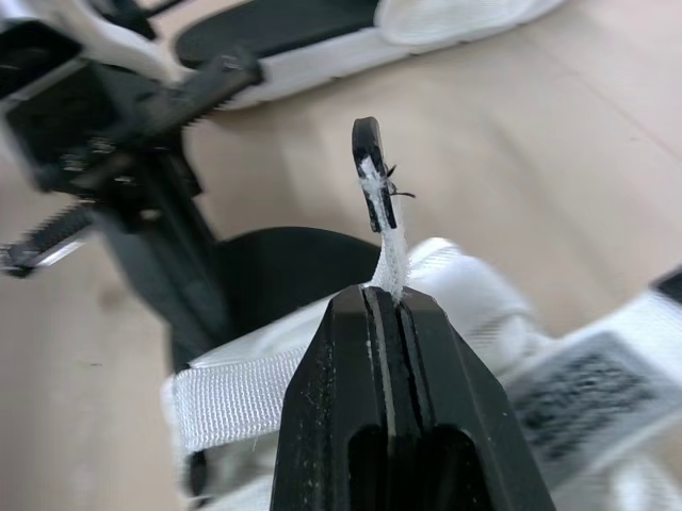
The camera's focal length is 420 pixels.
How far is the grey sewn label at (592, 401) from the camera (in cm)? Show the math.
Real size ≈ 2.2 cm
Endpoints: (561, 352), (617, 441)
Apparent size = √((617 − 561)² + (441 − 352)²) = 105 px
Distance from the camera = focal length × real size / apparent size = 420 × 2.2 / 105 = 8.8 cm
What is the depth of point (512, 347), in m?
0.103
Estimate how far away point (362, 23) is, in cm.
23.1
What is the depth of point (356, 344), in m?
0.068
